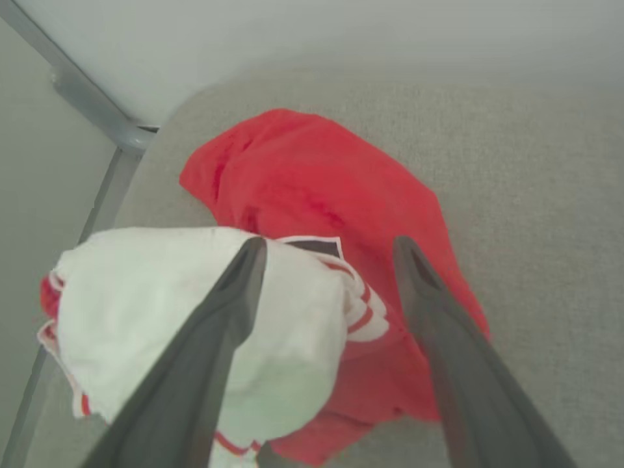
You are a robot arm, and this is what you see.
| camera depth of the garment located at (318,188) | 17 centimeters. |
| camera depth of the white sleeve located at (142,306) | 13 centimeters. |
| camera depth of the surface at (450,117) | 23 centimeters. |
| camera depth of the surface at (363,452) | 16 centimeters. |
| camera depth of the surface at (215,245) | 14 centimeters. |
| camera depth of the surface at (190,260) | 13 centimeters. |
